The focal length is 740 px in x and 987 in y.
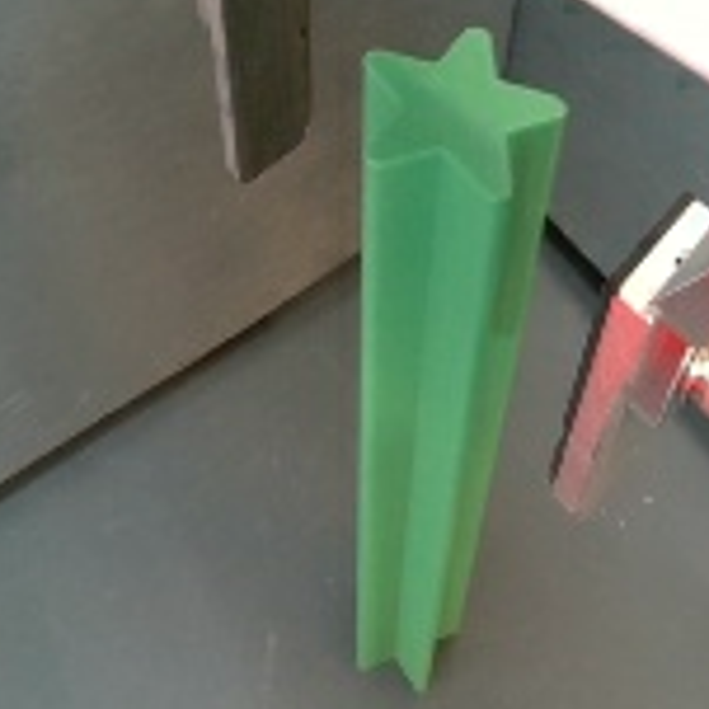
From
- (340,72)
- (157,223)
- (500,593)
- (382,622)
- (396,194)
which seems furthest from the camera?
(340,72)

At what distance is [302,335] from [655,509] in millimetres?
142

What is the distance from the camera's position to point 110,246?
267mm

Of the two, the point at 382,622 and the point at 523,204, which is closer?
the point at 523,204

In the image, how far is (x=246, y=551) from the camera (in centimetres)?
25.1

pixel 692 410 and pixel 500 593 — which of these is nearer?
pixel 500 593

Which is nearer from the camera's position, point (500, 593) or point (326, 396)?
point (500, 593)

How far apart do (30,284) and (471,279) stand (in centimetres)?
18.5

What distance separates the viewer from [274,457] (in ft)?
0.886

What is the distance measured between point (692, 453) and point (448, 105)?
0.640ft

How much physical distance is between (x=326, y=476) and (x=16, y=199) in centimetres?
12.8

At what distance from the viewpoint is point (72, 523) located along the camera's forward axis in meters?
0.256

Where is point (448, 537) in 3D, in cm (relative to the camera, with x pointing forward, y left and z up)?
(17.5, -2.3, -3.3)

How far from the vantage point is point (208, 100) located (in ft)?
0.920

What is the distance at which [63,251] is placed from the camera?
26.0cm

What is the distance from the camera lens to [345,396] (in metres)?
0.284

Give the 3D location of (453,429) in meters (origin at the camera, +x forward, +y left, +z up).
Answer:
(0.150, -0.020, -0.012)

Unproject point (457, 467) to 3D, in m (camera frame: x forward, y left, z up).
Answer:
(0.156, -0.022, -0.018)

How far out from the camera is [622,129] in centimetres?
30.4

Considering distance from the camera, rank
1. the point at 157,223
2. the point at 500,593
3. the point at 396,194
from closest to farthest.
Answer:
the point at 396,194 → the point at 500,593 → the point at 157,223

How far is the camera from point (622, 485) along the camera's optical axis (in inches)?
10.39

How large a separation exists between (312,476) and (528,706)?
95 mm

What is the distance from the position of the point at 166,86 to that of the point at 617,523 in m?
0.200
